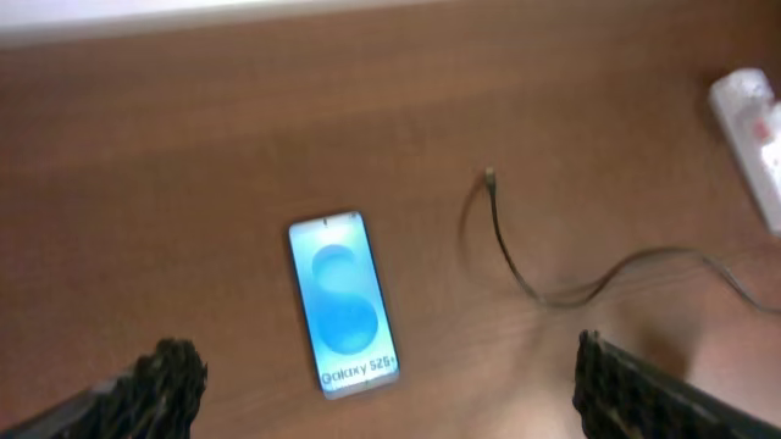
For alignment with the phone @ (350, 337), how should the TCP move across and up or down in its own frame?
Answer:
Left by 0.037 m and down by 0.186 m.
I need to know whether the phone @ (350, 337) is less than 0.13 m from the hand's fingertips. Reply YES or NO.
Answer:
NO.
